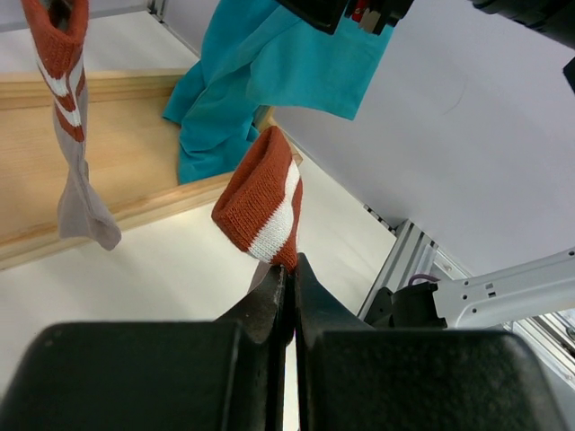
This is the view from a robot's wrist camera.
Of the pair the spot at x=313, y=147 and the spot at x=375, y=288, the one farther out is the spot at x=313, y=147.
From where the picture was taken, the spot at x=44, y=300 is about 37.6cm away.
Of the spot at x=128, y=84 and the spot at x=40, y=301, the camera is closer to the spot at x=40, y=301.
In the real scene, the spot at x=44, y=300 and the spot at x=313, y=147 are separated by 56.6cm, point to point.
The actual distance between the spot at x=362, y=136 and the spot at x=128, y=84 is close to 43.4cm.
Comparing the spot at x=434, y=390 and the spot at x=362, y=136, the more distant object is the spot at x=362, y=136.
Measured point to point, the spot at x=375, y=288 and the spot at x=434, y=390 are 60.9cm apart.
